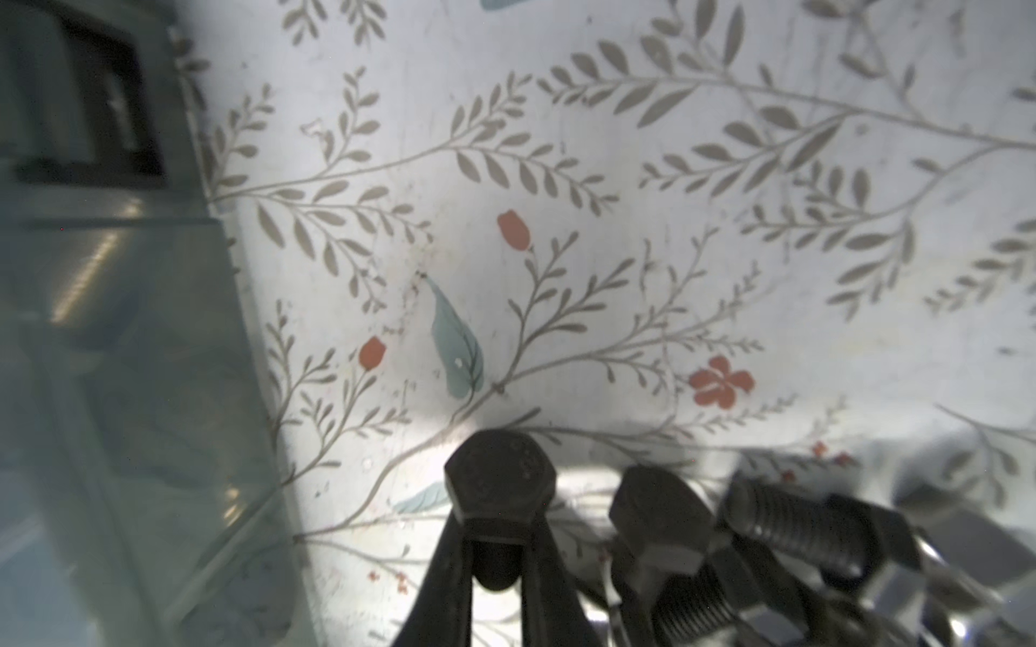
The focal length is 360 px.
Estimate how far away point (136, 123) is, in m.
0.07
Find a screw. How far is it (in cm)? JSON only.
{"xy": [822, 535], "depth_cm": 8.7}
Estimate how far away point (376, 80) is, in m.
0.08
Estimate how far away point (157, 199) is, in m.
0.07
